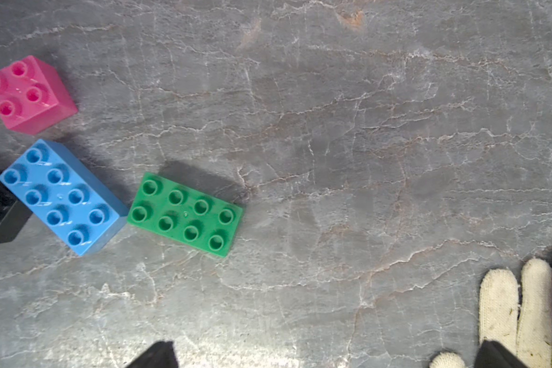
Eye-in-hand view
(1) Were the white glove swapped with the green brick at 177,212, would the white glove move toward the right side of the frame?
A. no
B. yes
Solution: A
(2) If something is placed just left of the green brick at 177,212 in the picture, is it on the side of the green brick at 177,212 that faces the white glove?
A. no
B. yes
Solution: A
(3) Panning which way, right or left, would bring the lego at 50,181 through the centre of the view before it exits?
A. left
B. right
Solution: A
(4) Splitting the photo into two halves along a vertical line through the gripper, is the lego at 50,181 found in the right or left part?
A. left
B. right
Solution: A
